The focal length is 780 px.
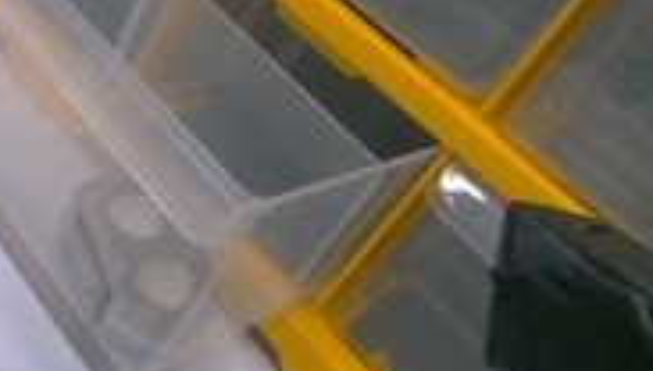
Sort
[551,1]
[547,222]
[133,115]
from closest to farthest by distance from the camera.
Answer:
[547,222], [133,115], [551,1]

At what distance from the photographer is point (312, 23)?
0.271 meters

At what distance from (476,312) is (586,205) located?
0.048 m

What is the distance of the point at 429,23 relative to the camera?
0.256 m

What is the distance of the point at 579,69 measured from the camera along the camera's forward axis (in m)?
0.238

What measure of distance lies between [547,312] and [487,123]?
16.3 cm

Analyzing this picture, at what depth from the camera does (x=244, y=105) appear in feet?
0.871

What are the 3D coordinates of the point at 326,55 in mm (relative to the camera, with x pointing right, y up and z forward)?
(-1, 45, 276)

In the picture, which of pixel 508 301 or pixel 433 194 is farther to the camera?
pixel 433 194

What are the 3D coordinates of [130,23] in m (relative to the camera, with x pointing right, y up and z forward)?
(-0.073, 0.061, 0.283)

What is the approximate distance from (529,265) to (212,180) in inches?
3.91

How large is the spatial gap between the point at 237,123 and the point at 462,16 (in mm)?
79

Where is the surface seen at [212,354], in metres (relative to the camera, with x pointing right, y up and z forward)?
(-0.043, -0.063, 0.286)

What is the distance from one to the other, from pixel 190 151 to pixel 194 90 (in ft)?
0.312

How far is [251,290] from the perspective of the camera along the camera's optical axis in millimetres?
235

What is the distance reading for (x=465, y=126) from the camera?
0.251m

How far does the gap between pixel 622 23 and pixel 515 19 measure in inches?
1.09

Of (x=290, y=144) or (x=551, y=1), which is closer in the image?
(x=551, y=1)

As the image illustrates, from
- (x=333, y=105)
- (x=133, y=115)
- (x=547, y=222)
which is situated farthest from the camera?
(x=333, y=105)

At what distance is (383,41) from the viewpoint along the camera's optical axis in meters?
0.265

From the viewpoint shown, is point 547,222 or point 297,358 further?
point 297,358

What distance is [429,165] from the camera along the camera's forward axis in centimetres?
26.0

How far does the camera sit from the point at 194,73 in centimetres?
27.4
